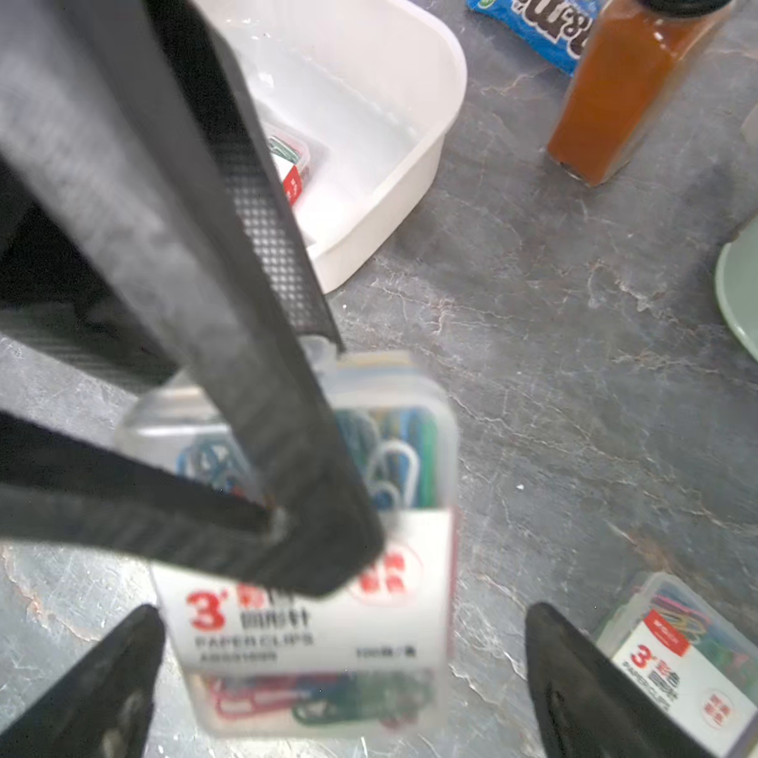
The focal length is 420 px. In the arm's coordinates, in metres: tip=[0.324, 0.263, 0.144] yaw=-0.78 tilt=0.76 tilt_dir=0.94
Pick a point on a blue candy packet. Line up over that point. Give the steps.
Blue candy packet: at (553, 24)
Where the gripper would land: (347, 619)
Offset right in the picture ~ 0.115 m
Offset up in the picture ~ 0.301 m
Picture right, in the arm's axes = (cos(yaw), sin(yaw)) = (cos(-0.78), sin(-0.78)) = (0.711, -0.703)
Picture up, in the arm's axes = (-sin(yaw), cos(yaw)) = (0.703, 0.711)
Move = offset right * picture right + offset up * picture up = 0.115 * (0.711, -0.703) + 0.301 * (0.703, 0.711) = (0.293, 0.133) m
Goal = tip + move = (0.324, 0.263) + (0.293, 0.133) = (0.617, 0.396) m
Length of the move = sqrt(0.293**2 + 0.133**2) = 0.322 m
Lined up before the move (within 0.02 m)? 0.322 >= 0.02, so no
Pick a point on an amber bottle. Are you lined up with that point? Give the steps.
Amber bottle: at (649, 38)
Where the gripper would land: (347, 619)
Offset right in the picture ~ 0.123 m
Offset up in the picture ~ 0.204 m
Picture right, in the arm's axes = (cos(yaw), sin(yaw)) = (cos(-0.78), sin(-0.78)) = (0.711, -0.703)
Picture up, in the arm's axes = (-sin(yaw), cos(yaw)) = (0.703, 0.711)
Move = offset right * picture right + offset up * picture up = 0.123 * (0.711, -0.703) + 0.204 * (0.703, 0.711) = (0.231, 0.059) m
Goal = tip + move = (0.324, 0.263) + (0.231, 0.059) = (0.555, 0.322) m
Length of the move = sqrt(0.231**2 + 0.059**2) = 0.238 m
Lined up (within 0.02 m)? 0.238 >= 0.02, so no
